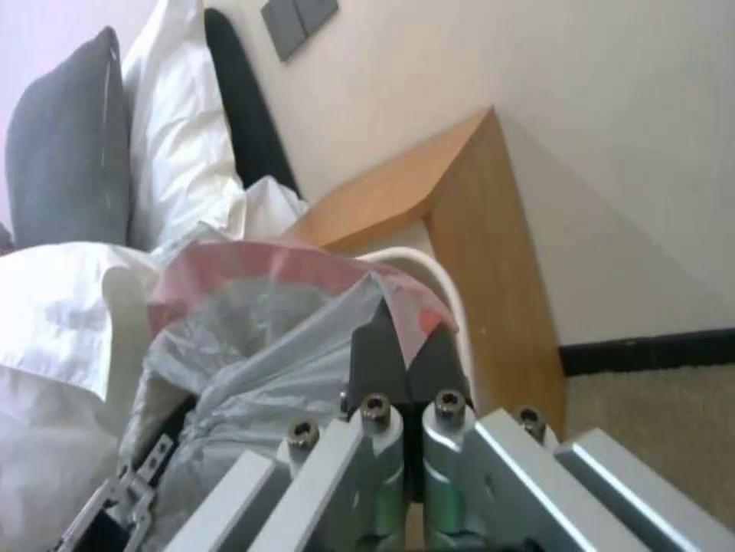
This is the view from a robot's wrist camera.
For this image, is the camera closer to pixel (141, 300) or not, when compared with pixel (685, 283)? Yes.
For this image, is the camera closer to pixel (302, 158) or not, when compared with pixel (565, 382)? No.
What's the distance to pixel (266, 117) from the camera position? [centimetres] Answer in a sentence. The distance from the camera to pixel (266, 117) is 86.8cm.
